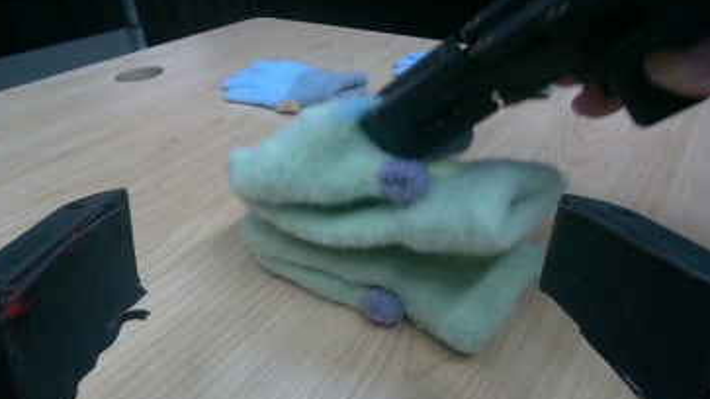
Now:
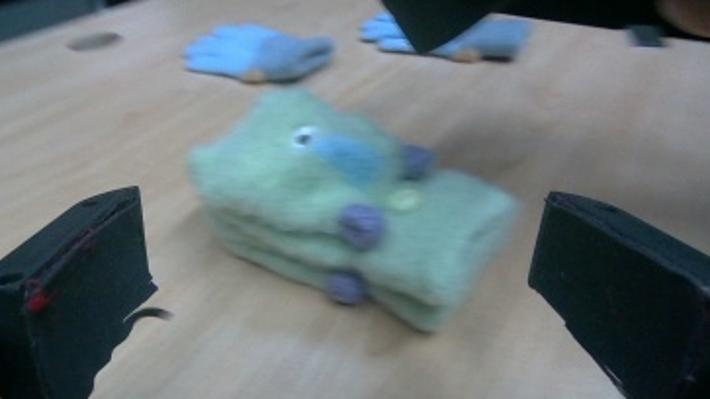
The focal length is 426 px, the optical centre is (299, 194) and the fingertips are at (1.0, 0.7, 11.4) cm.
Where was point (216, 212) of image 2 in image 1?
[250, 217]
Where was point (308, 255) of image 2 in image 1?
[346, 267]
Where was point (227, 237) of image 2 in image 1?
[265, 253]
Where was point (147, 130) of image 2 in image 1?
[187, 154]
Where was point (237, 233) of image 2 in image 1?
[274, 247]
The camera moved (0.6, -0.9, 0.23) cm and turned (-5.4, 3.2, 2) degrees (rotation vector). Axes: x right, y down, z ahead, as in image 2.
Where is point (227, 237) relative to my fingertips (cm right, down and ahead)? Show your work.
In image 1: (265, 253)
Lens distortion: small
Without the rotation = (265, 253) rotated by (5.4, -3.2, -2) degrees = (243, 214)
Parallax in y = 214 - 237 = -23 px
Pixels from centre = 214 - 194 = 20 px
Depth = (focal length * move down - pixels from centre * move ahead) / parallax = (426 * (-0.9) - 20 * 0.23) / (-23) = (-383.4 - 4.6) / (-23) = -388 / (-23) = 16.9 cm
Right of the camera = (x - centre x) * depth / focal length = (227 - 299) * 16.9 / 426 = -2.9 cm
Down from the camera = (y - centre y) * depth / focal length = (237 - 194) * 16.9 / 426 = 1.7 cm
Offset = (right, down, depth) - fingertips = (-2.9, 1.7, 16.9) - (1.0, 0.7, 11.4) = (-3.9, 1.0, 5.5) cm
Between the fingers? no
